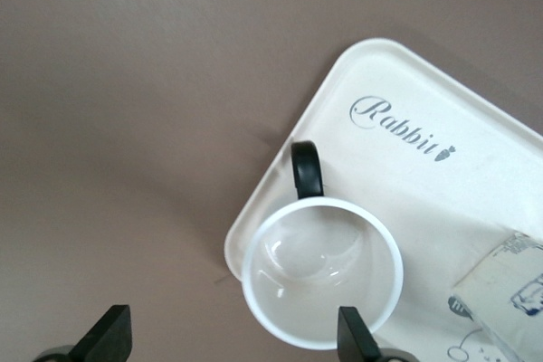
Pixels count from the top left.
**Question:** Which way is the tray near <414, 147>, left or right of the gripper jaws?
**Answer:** Right.

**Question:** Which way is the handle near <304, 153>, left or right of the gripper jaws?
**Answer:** Right.

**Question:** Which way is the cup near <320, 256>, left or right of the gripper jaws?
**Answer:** Right.

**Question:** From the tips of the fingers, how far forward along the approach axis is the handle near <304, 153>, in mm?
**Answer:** Roughly 60 millimetres.

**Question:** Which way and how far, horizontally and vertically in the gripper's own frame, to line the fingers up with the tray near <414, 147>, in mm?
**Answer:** 135 millimetres to the right, 88 millimetres up.

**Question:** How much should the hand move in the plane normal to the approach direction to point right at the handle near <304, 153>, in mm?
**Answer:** 40 millimetres to the right, 82 millimetres up.

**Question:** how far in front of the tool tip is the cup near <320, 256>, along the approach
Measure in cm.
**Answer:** Roughly 13 centimetres.

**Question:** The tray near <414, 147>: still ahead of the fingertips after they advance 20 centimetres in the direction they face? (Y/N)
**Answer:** N.

